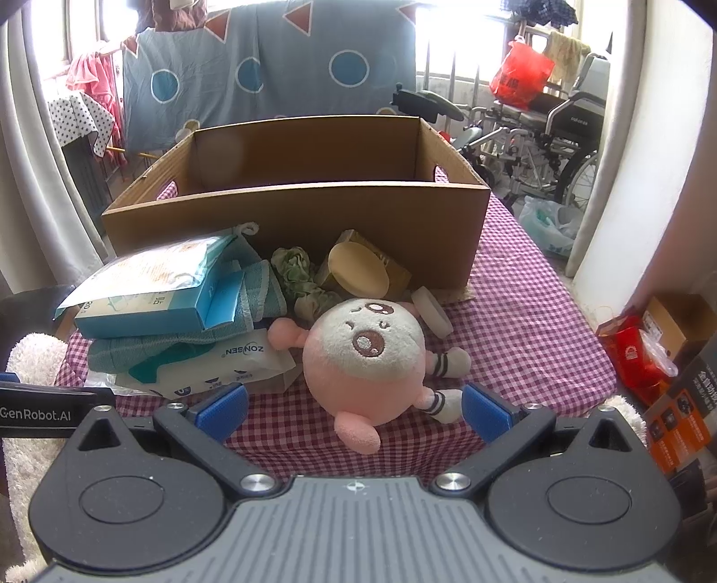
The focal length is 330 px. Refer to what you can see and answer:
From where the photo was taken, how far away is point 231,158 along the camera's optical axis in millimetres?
470

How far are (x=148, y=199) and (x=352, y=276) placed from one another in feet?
0.925

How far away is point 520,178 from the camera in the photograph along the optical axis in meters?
1.115

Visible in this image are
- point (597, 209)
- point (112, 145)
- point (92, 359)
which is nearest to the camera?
point (92, 359)

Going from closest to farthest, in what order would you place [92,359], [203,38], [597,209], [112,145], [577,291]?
1. [92,359]
2. [597,209]
3. [577,291]
4. [203,38]
5. [112,145]

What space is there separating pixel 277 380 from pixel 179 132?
195.4 cm

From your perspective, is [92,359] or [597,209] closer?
[92,359]

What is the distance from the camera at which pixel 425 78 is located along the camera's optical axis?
1.478m

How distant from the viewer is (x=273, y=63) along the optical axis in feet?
4.469

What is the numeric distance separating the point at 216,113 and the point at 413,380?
190.7cm

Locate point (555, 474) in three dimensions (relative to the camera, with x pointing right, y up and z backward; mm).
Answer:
(41, -35, -54)

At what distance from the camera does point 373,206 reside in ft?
0.865

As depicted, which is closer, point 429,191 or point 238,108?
point 429,191

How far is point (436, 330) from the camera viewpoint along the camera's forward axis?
10.73 inches

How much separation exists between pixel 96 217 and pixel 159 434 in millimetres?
1703

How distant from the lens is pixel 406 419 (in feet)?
0.762

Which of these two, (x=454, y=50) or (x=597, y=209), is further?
(x=454, y=50)

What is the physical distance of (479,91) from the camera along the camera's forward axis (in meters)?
1.510

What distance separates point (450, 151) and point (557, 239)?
3.302ft

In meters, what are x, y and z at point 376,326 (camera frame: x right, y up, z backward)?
(0.012, -0.013, -0.206)

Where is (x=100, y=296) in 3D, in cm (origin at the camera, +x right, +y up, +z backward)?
(-16.9, 0.6, -17.4)

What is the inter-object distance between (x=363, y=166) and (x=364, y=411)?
1.355 feet

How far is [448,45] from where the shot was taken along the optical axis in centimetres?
133.9
